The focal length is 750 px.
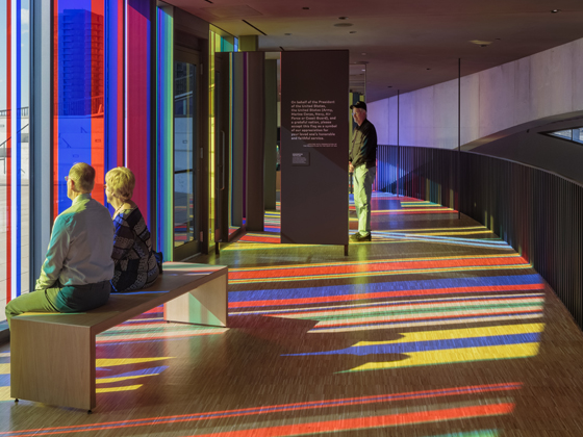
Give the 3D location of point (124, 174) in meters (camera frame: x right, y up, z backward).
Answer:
(-1.04, 0.28, -4.79)

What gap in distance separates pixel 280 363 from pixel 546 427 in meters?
1.78

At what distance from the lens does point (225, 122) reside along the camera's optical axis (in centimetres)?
1016

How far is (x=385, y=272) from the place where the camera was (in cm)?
801

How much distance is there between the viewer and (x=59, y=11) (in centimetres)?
656

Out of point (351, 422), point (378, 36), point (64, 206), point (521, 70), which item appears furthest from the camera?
point (521, 70)

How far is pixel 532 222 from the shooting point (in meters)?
8.26

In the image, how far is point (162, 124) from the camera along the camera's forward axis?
27.3 feet

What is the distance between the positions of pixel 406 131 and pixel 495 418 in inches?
804

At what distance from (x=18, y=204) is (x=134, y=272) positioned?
5.71 feet

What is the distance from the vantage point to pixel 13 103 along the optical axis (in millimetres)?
5959

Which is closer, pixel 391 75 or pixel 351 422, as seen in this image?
pixel 351 422

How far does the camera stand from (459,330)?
222 inches

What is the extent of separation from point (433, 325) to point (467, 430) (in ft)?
6.85

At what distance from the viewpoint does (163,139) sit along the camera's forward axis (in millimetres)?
8270

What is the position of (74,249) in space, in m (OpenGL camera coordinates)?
(-1.18, -0.17, -4.22)

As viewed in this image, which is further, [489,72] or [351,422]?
[489,72]

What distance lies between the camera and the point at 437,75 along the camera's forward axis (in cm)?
1729

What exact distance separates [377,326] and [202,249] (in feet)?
13.3

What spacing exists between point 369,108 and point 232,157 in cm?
1770

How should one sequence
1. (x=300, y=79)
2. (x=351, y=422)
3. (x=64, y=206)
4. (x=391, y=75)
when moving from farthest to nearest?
(x=391, y=75), (x=300, y=79), (x=64, y=206), (x=351, y=422)

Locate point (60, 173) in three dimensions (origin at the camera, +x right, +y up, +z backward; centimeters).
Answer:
(-195, 38, -653)

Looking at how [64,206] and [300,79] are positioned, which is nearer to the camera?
[64,206]
